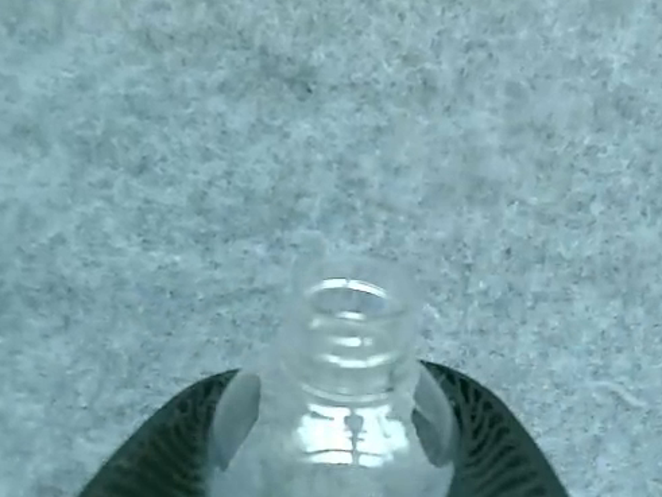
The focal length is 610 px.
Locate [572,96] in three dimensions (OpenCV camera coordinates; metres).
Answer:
(0.058, -0.037, 0.145)

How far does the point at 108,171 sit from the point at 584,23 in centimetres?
11.5

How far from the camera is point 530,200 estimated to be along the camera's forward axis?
0.146m

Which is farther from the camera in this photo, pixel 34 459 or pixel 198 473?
pixel 34 459

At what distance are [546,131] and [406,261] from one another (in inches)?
1.82

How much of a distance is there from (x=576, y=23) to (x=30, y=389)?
0.151 m

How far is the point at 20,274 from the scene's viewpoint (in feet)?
0.444

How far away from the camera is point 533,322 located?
149 millimetres

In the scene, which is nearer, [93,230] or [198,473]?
[198,473]

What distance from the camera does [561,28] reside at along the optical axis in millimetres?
144

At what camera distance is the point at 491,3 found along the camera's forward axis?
0.141 m

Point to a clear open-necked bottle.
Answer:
(343, 428)

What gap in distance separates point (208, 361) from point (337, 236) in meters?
0.042

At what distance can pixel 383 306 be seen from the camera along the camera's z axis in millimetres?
141

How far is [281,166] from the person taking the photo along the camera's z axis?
13.9cm

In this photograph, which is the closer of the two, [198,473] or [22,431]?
[198,473]

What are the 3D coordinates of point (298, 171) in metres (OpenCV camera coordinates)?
(-0.007, -0.018, 0.140)

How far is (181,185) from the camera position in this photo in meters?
0.138
